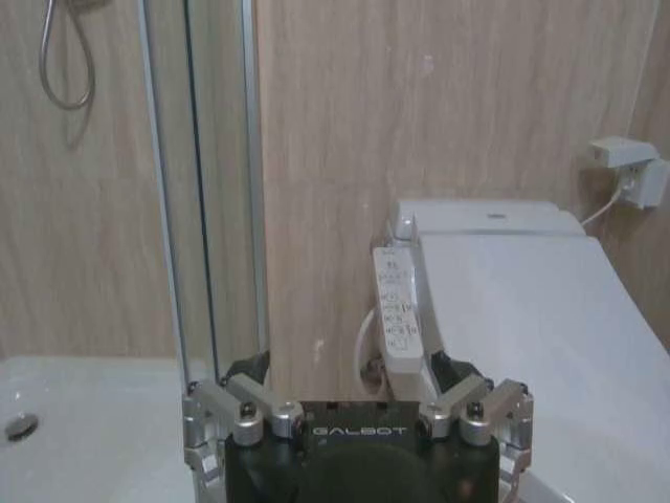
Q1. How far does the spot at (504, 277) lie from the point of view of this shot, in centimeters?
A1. About 62.9 cm from the camera.

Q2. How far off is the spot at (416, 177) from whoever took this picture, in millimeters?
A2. That's 949 mm.

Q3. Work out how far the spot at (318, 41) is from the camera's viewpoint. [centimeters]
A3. Maybe 87.4 cm.

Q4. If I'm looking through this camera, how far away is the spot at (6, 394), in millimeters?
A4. Roughly 933 mm.

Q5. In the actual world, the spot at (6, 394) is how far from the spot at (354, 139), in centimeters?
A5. The distance is about 109.1 cm.

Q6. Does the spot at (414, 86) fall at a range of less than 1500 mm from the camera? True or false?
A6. true

